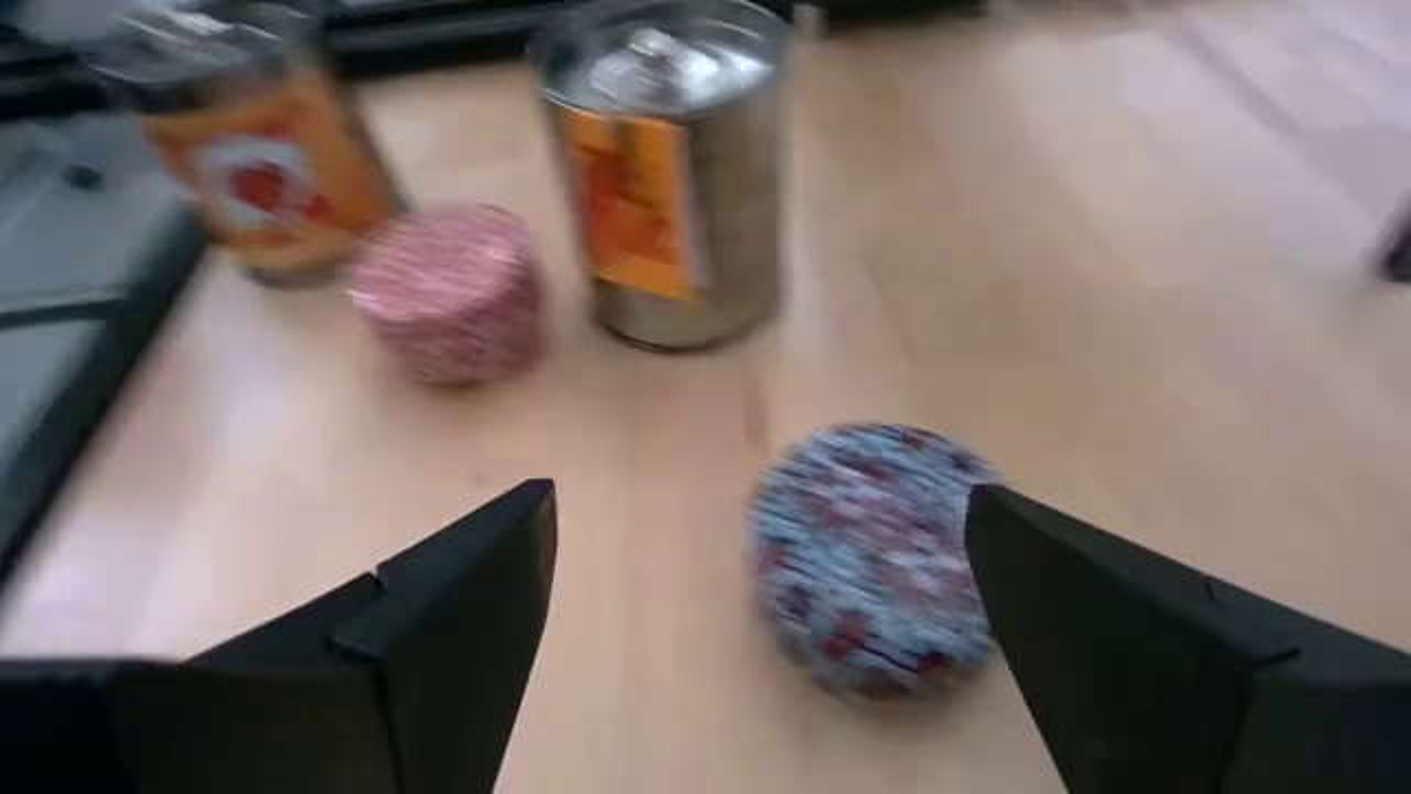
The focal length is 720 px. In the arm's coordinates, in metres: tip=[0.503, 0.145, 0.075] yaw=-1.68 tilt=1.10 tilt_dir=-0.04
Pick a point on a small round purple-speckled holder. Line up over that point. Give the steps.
Small round purple-speckled holder: at (867, 550)
Spot straight below the gripper: (790, 710)
Gap right in the picture: about 0.020 m
Gap up in the picture: about 0.020 m
Picture right, in the arm's axes = (cos(yaw), sin(yaw)) = (cos(-1.68), sin(-1.68)) = (-0.109, -0.994)
Picture up, in the arm's axes = (-sin(yaw), cos(yaw)) = (0.994, -0.109)
Move = gap right * picture right + gap up * picture up = 0.020 * (-0.109, -0.994) + 0.020 * (0.994, -0.109) = (0.018, -0.022) m
Target = tip + move = (0.503, 0.145) + (0.018, -0.022) = (0.521, 0.123) m
Distance to move = sqrt(0.018^2 + (-0.022)^2) = 0.028 m
Lined up to begin with (within 0.02 m)? 0.028 >= 0.02, so no
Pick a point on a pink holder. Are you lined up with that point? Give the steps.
Pink holder: at (453, 287)
Spot straight below the gripper: (790, 710)
Gap right in the picture: about -0.095 m
Gap up in the picture: about 0.118 m
Picture right, in the arm's axes = (cos(yaw), sin(yaw)) = (cos(-1.68), sin(-1.68)) = (-0.109, -0.994)
Picture up, in the arm's axes = (-sin(yaw), cos(yaw)) = (0.994, -0.109)
Move = gap right * picture right + gap up * picture up = -0.095 * (-0.109, -0.994) + 0.118 * (0.994, -0.109) = (0.128, 0.082) m
Target = tip + move = (0.503, 0.145) + (0.128, 0.082) = (0.631, 0.227) m
Distance to move = sqrt(0.128^2 + 0.082^2) = 0.152 m
Lined up (within 0.02 m)? 0.152 >= 0.02, so no
